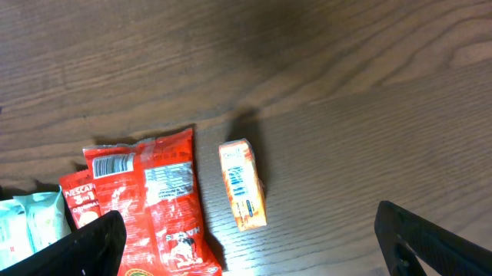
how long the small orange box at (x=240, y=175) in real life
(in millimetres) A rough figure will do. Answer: Based on the photo, the length of the small orange box at (x=240, y=175) is estimated at 76 millimeters.
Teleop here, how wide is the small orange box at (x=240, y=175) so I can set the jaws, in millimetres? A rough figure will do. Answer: Side to side, the width of the small orange box at (x=240, y=175) is about 28 millimeters.
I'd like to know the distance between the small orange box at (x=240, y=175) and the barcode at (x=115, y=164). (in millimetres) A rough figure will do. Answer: Going straight from the small orange box at (x=240, y=175) to the barcode at (x=115, y=164) covers 122 millimeters.
